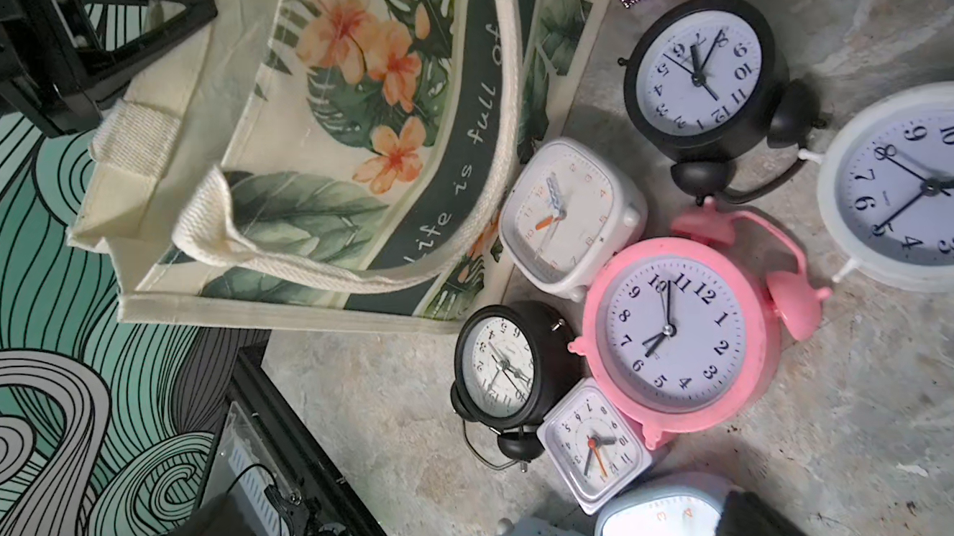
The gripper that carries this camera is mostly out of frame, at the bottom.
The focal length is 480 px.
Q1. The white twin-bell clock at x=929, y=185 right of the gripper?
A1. yep

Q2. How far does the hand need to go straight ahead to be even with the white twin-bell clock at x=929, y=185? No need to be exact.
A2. The white twin-bell clock at x=929, y=185: 6 in.

